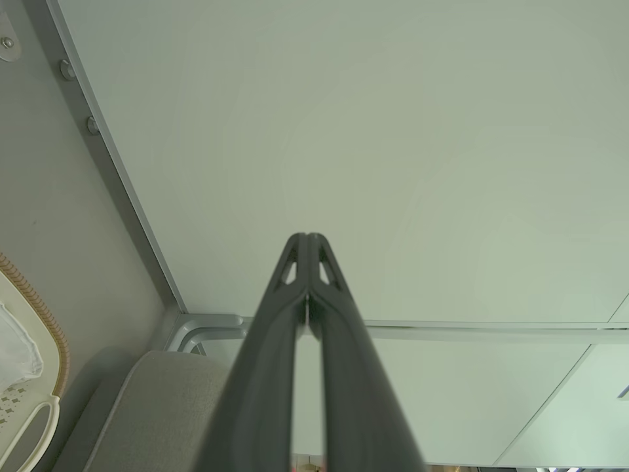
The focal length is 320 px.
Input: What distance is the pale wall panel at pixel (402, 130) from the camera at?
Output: 54.6 cm
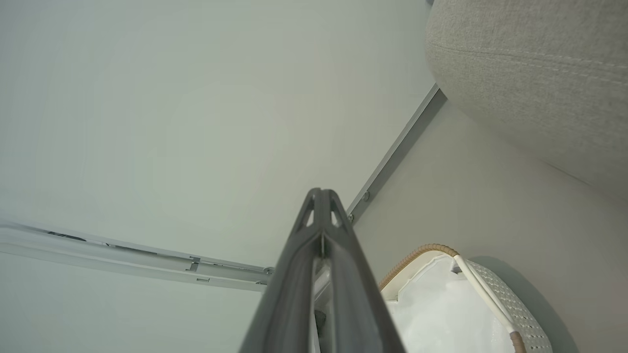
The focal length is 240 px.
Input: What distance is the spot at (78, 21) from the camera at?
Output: 42.7 cm
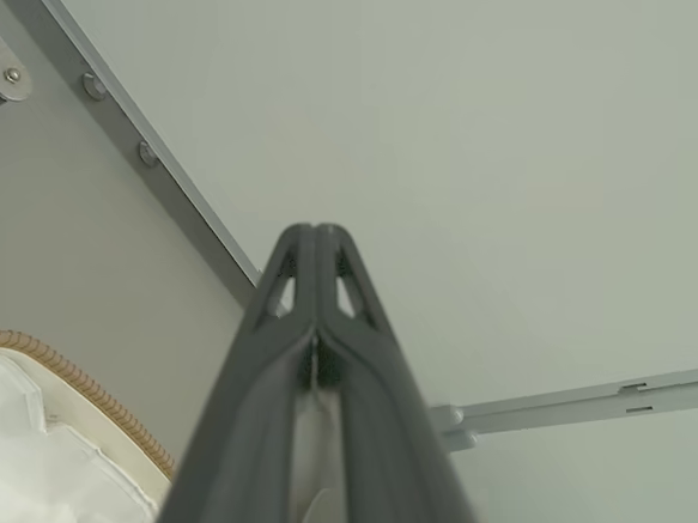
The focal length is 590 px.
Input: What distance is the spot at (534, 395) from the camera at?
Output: 87.0 cm
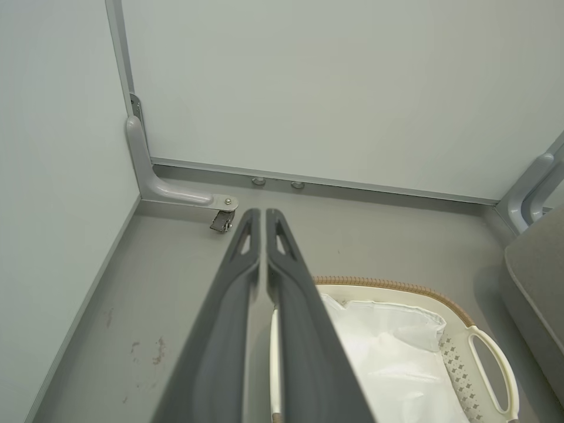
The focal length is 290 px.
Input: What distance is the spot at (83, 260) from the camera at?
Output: 38.9 cm
